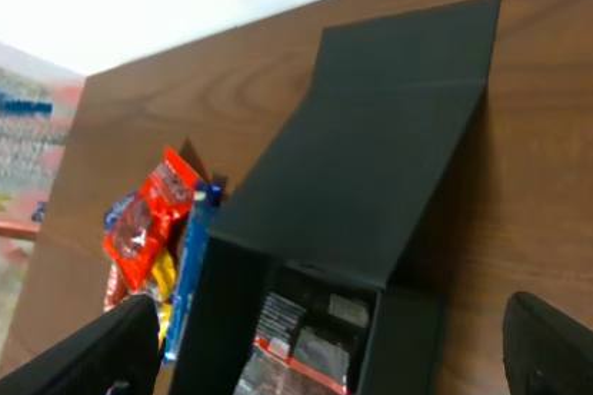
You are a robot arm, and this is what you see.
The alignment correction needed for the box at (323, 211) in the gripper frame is 0.2 centimeters left and 11.1 centimeters down.
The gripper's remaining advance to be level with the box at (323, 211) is 23.3 centimeters.
